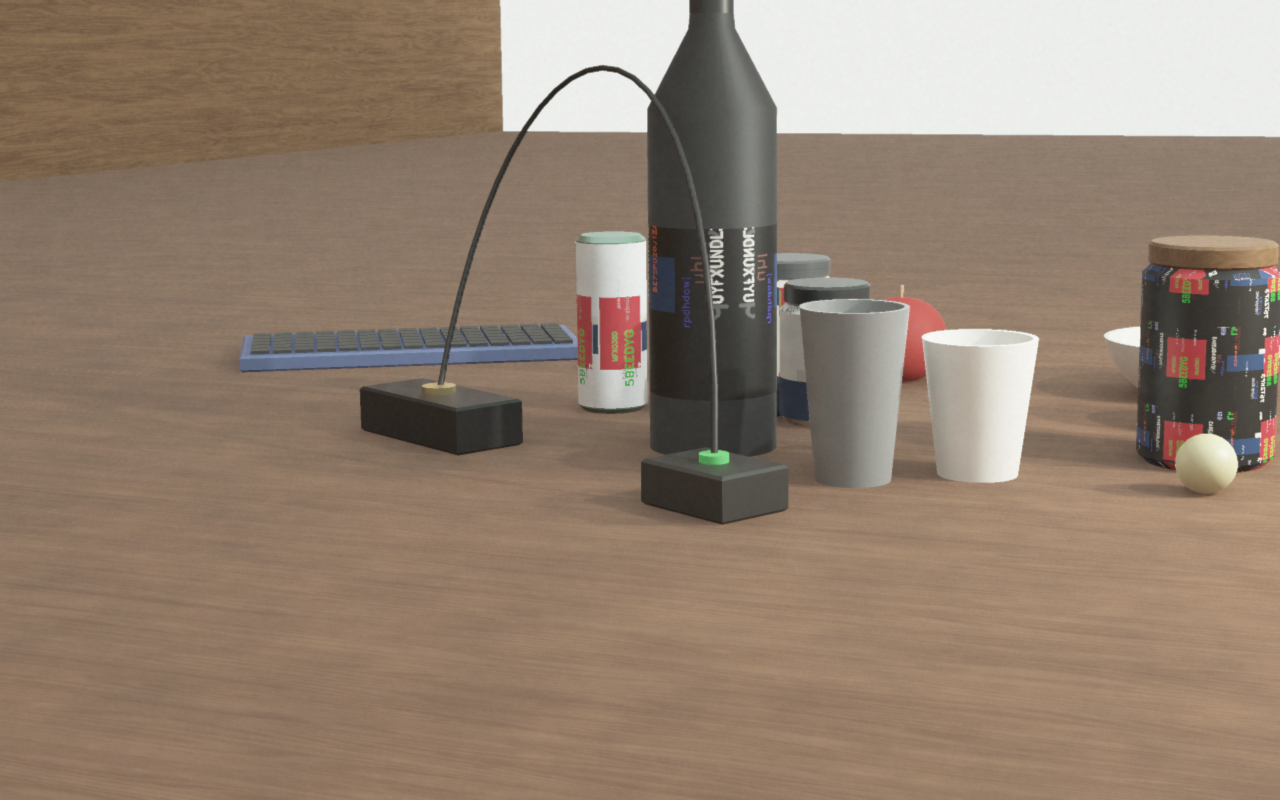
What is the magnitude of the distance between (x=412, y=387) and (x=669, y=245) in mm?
234

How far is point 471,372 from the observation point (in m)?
1.681

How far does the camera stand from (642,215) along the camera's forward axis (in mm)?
3207

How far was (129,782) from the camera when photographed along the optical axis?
0.749 m

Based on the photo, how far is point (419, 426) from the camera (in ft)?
4.493

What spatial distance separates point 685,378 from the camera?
1.315 m

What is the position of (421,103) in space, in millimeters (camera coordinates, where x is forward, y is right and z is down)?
(5923, -660, -895)

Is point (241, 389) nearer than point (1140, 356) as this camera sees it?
No

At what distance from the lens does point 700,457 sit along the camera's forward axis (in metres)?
1.172

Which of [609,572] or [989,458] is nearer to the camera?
[609,572]

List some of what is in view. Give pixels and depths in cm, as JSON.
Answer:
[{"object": "cup", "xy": [853, 387], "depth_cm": 121.3}, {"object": "keyboard", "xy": [406, 347], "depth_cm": 172.2}]

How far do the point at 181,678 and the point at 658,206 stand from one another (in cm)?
55.0

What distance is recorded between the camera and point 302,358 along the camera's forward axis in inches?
66.89

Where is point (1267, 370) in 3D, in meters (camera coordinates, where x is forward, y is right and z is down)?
(1.253, 0.401, -0.019)

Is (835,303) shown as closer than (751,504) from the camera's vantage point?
No

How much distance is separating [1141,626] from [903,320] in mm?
333

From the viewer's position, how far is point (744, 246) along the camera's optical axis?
4.262 feet

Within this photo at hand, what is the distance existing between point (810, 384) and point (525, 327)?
633 mm
